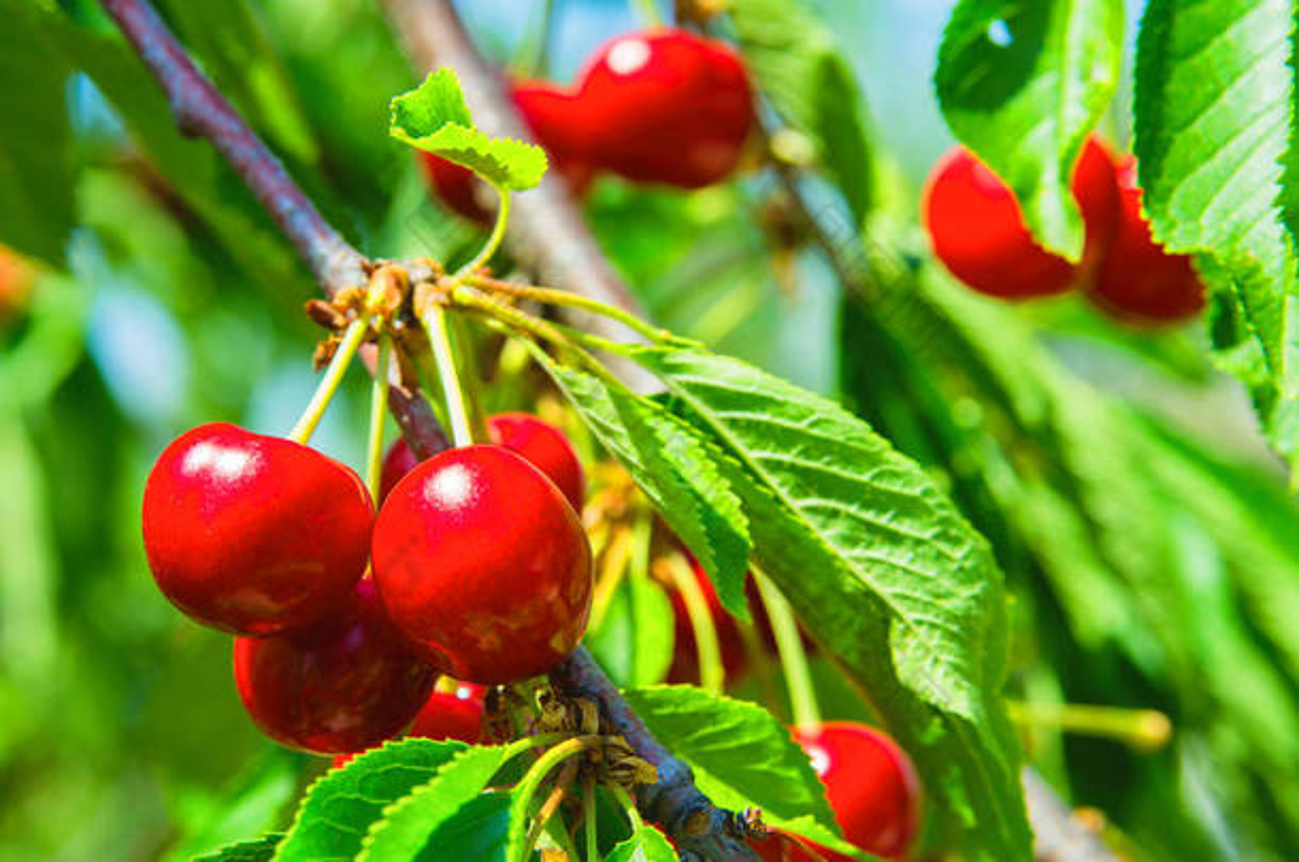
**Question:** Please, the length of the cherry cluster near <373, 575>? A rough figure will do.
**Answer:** 4 cm

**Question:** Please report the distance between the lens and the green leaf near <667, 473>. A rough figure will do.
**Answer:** 23 cm

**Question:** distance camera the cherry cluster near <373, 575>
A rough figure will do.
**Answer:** 22 cm

